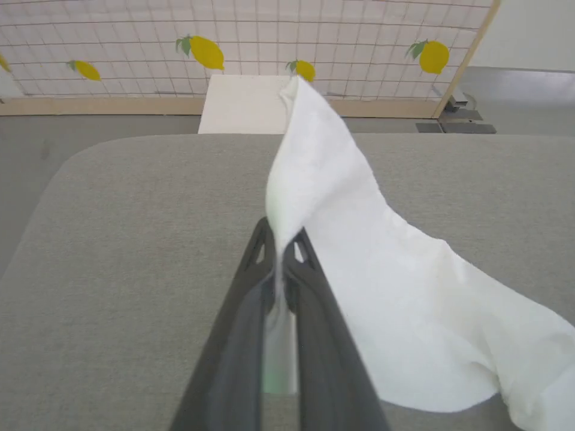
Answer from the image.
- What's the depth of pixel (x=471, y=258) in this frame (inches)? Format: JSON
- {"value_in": 10.8}
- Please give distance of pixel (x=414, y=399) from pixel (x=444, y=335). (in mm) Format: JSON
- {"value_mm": 51}
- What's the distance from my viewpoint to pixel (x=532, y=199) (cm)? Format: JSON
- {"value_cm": 31.8}
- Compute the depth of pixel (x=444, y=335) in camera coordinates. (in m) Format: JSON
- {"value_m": 0.226}
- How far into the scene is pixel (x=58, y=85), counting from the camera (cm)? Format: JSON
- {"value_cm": 78.7}
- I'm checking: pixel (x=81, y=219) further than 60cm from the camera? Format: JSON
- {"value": false}
